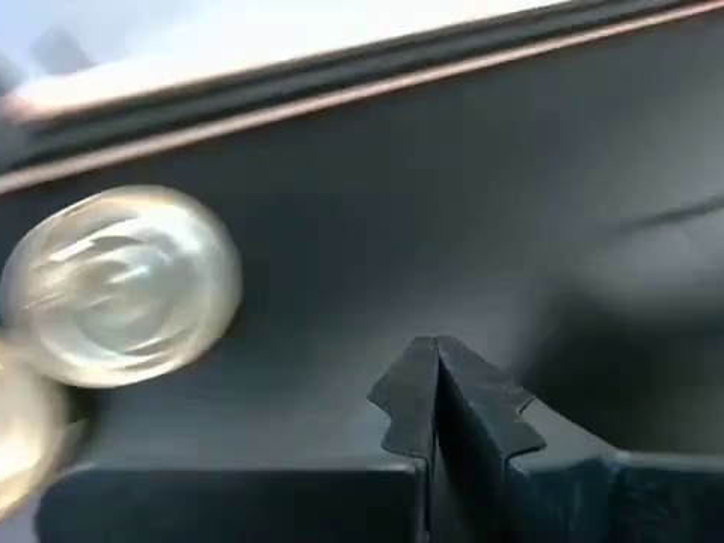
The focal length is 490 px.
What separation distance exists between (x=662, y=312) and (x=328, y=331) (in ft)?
0.813

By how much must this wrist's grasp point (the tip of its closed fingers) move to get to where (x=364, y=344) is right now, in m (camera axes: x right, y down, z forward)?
(-0.016, 0.024, 0.188)

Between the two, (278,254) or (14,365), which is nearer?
(14,365)

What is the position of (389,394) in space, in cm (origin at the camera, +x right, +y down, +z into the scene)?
(0.4, 1.9, 7.5)

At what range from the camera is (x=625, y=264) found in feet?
1.131

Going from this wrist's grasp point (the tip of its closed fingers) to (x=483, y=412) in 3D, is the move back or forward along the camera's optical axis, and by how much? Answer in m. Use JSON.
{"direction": "back", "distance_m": 0.040}

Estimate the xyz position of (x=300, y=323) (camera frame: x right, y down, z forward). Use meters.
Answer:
(-0.036, 0.031, 0.291)

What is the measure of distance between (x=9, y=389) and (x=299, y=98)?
218 mm

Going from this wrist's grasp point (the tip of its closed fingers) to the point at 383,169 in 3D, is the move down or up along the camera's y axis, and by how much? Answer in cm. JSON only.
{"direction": "up", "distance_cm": 8.6}

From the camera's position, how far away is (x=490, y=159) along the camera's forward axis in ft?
1.096

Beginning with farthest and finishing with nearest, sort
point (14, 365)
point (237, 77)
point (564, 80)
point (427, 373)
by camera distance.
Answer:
point (564, 80) → point (237, 77) → point (14, 365) → point (427, 373)

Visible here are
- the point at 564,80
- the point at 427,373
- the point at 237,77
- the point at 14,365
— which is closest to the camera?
the point at 427,373

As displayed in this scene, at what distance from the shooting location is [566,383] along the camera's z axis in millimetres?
320

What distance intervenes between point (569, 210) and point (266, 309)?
0.221 metres

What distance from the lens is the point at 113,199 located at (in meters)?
0.246

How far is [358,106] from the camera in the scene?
320mm

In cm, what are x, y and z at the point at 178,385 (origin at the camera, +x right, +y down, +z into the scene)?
(-10.0, 6.2, 27.3)

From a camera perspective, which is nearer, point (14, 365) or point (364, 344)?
point (14, 365)

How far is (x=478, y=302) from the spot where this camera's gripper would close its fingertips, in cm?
21.6

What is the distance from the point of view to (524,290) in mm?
324

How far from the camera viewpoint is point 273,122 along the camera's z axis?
30.6 centimetres

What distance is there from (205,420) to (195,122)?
0.170 m

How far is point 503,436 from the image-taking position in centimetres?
6.2

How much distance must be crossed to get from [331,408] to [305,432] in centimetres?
2.0

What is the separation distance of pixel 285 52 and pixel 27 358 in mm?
218

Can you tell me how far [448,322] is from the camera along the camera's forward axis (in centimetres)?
31.0

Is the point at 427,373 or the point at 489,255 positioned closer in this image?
the point at 427,373
